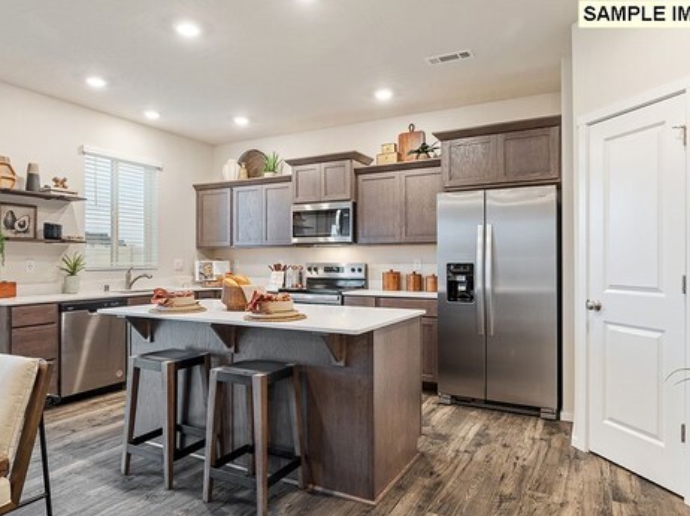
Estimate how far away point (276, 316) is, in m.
2.486
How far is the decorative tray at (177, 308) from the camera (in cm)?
281.9
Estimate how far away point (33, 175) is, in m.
4.297
